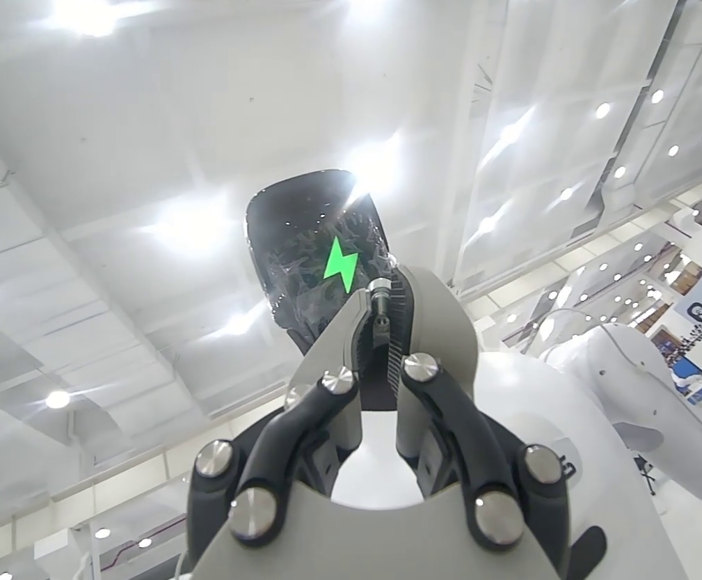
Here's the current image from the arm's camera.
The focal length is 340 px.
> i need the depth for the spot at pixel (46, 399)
325 cm
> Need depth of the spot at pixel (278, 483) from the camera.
6 cm
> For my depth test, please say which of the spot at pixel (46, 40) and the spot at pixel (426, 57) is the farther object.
The spot at pixel (426, 57)
